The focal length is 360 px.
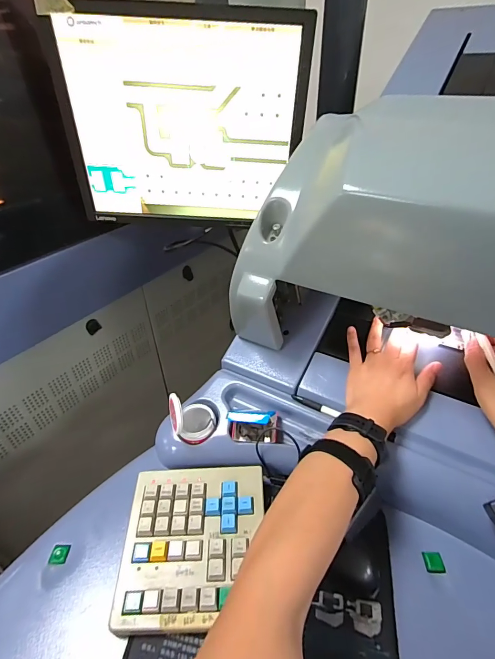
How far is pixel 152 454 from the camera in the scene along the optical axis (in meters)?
0.512

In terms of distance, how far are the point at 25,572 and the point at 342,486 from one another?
374 millimetres

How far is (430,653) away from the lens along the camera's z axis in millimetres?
342

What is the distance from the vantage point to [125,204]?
63.9 cm

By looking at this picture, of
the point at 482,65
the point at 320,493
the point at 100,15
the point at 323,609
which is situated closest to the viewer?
the point at 320,493

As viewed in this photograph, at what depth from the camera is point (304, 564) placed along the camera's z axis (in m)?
0.271

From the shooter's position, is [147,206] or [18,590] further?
[147,206]

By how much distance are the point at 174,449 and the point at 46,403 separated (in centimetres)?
49.4

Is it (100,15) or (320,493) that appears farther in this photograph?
(100,15)

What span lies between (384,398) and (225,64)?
0.505 metres

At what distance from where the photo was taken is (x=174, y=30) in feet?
1.589

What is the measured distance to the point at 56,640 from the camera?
384 mm

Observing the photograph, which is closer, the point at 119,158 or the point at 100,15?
the point at 100,15

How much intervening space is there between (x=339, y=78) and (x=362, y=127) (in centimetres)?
68.7

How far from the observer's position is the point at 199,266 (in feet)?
3.611

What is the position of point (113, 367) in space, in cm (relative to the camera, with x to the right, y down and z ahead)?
(-36.3, 10.3, 96.3)

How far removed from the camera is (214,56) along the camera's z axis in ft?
1.636

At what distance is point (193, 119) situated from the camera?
1.803 ft

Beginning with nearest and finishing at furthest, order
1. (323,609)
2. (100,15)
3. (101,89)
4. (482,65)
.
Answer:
(323,609) → (100,15) → (101,89) → (482,65)

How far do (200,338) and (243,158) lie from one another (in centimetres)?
68.2

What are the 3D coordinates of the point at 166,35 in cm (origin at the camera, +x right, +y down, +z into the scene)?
(-11.1, -40.3, 48.8)

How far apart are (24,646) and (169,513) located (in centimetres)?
19.2

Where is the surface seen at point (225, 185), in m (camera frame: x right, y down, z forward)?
(-0.038, -0.250, 0.616)
